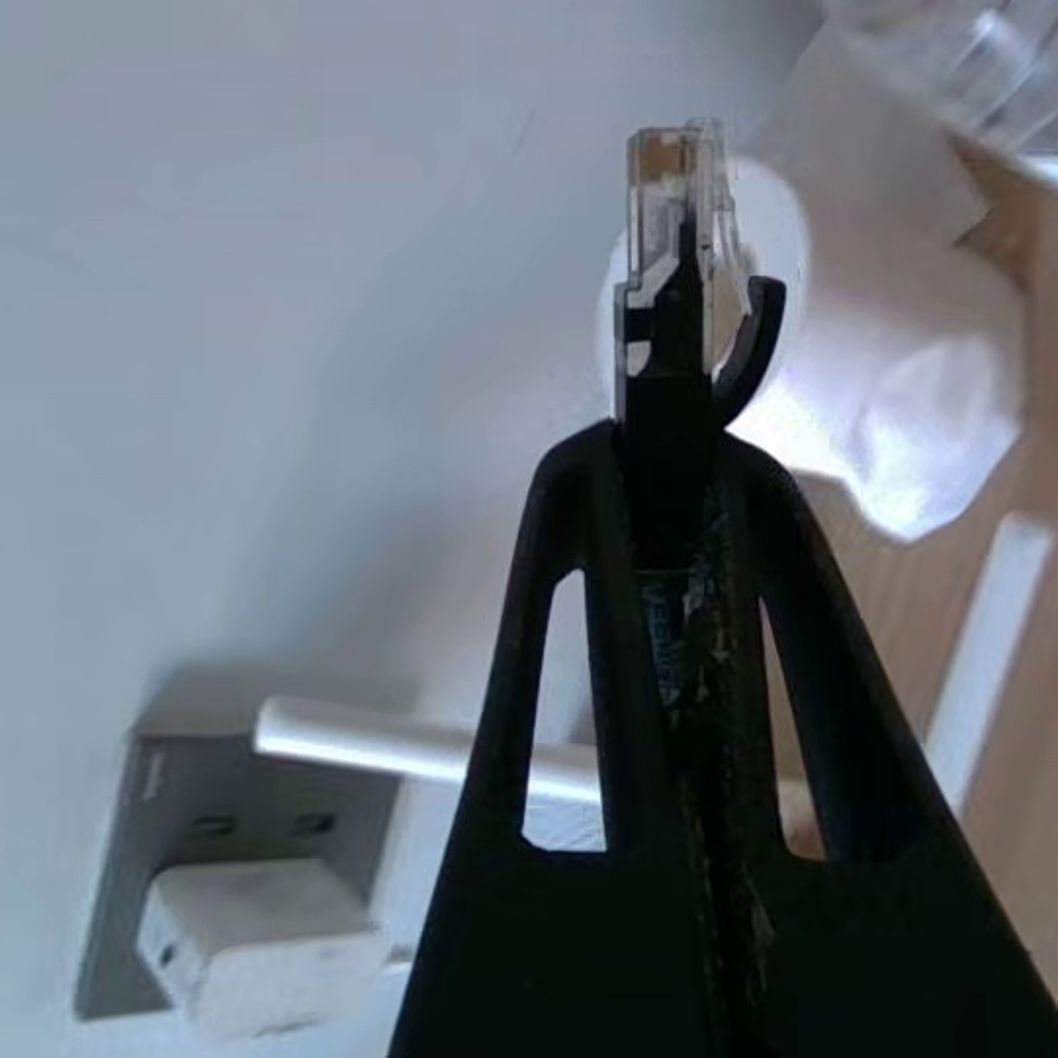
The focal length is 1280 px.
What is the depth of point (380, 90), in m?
0.367
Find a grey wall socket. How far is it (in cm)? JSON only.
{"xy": [178, 785], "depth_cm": 38.4}
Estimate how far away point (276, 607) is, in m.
0.394
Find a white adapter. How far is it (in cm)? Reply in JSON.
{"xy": [259, 951], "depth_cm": 36.1}
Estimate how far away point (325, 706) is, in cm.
38.1
